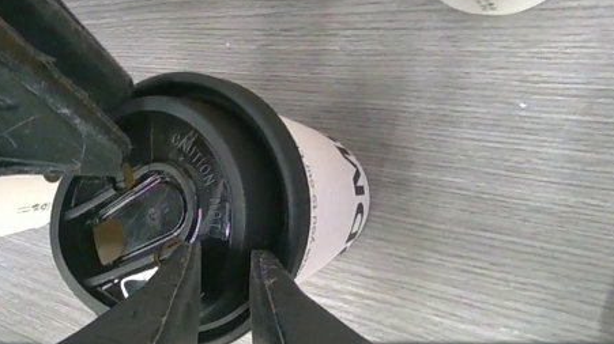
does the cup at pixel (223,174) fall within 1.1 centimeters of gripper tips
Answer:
No.
